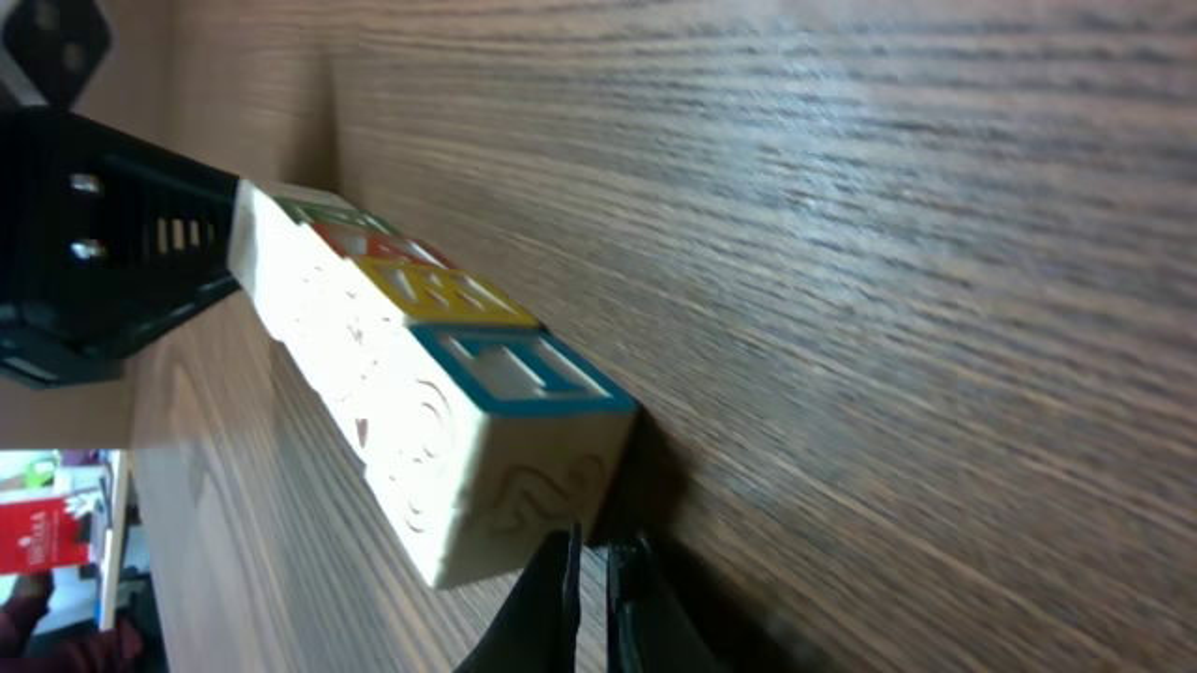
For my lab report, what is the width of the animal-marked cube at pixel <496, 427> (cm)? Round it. 4 cm
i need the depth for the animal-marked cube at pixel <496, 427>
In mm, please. 81 mm
